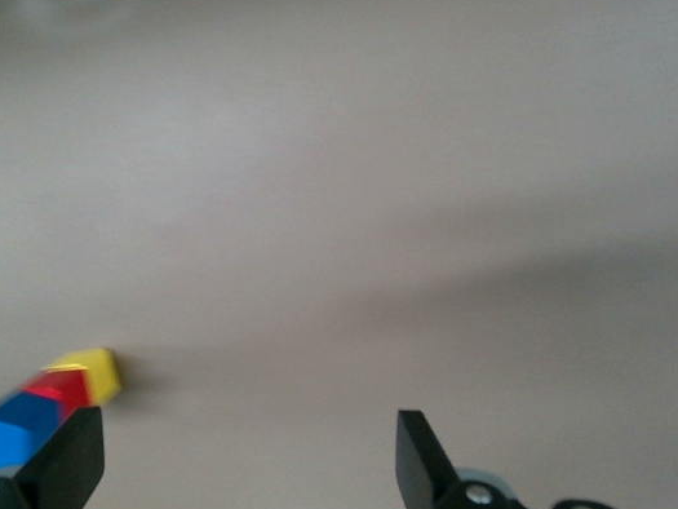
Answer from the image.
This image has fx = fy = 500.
What's the offset between my fingertips and the blue block at (10,429), per axis of my own frame?
A) 230 mm right, 136 mm down, 259 mm forward
B) 230 mm left, 136 mm down, 259 mm forward
C) 230 mm right, 136 mm up, 259 mm forward
D) 230 mm left, 136 mm up, 259 mm forward
B) 230 mm left, 136 mm down, 259 mm forward
How far forward of the tool tip is the yellow cube, along the tool axis?
A) 190 mm
B) 99 mm
C) 366 mm
C) 366 mm
Should the end effector go left or right so it's aligned with the yellow cube?
A) left
B) right
A) left
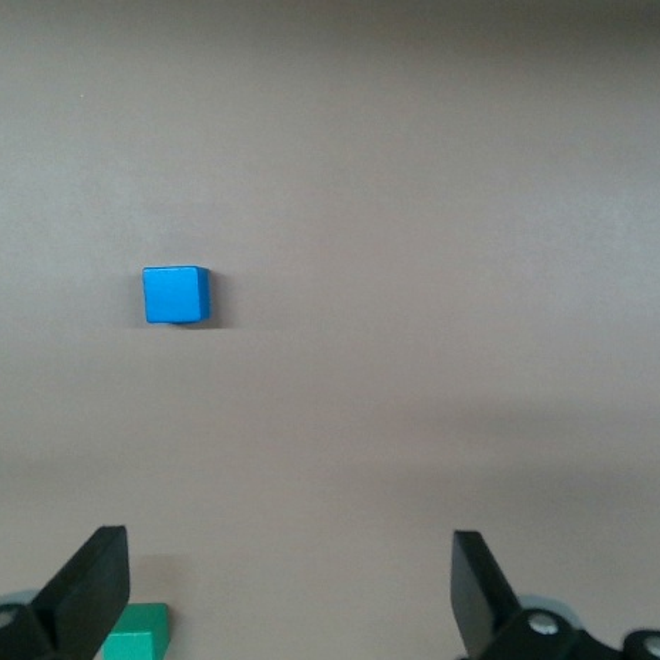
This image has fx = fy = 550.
What's the offset between my fingertips and the blue block at (175,288), per axis of my own frame?
A) 124 mm left, 71 mm down, 334 mm forward
B) 124 mm right, 71 mm up, 334 mm forward
C) 124 mm right, 71 mm down, 334 mm forward
D) 124 mm left, 71 mm up, 334 mm forward
D) 124 mm left, 71 mm up, 334 mm forward
